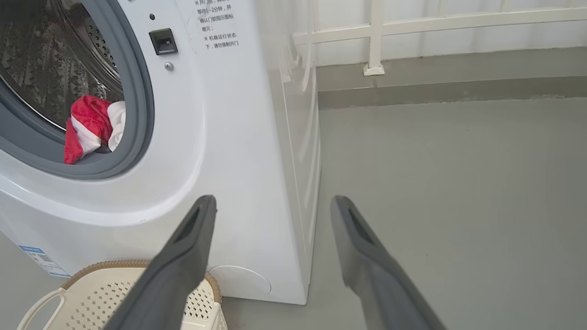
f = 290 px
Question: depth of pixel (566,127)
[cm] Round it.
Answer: 90 centimeters

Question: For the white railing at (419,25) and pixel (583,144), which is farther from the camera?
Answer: the white railing at (419,25)

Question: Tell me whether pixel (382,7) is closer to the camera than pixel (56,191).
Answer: no

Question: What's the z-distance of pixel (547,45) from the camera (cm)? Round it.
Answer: 118 centimeters

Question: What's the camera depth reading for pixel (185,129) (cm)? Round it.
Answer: 32 centimeters

